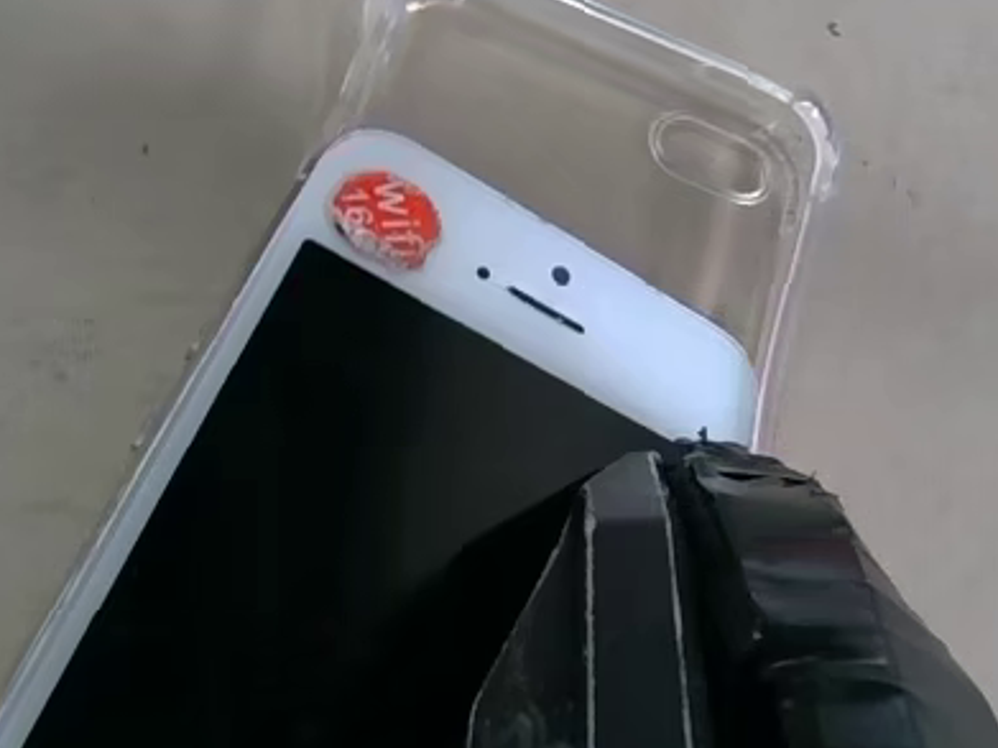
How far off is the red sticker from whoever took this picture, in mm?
Roughly 111 millimetres.
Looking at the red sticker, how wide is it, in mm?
Roughly 12 millimetres.
